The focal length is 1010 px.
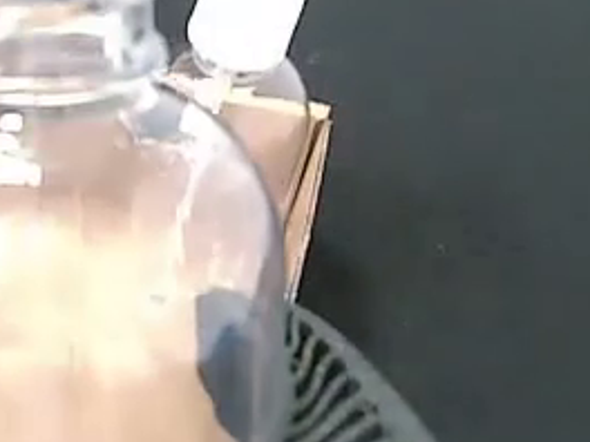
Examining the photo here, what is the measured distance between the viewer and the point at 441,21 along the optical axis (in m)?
0.383

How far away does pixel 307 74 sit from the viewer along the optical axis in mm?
357

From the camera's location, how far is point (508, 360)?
30.5 cm

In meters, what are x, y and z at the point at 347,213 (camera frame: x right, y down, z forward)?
(0.016, -0.003, 0.325)

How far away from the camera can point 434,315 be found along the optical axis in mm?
310

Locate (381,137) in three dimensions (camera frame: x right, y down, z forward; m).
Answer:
(0.028, -0.028, 0.346)

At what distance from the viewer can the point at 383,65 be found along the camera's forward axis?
365mm

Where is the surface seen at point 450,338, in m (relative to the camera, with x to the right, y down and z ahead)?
(0.044, 0.033, 0.306)

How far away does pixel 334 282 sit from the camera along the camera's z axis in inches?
12.17

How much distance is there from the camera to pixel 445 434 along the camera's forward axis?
0.943 ft

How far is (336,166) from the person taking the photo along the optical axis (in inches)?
13.21

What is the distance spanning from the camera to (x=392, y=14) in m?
0.382
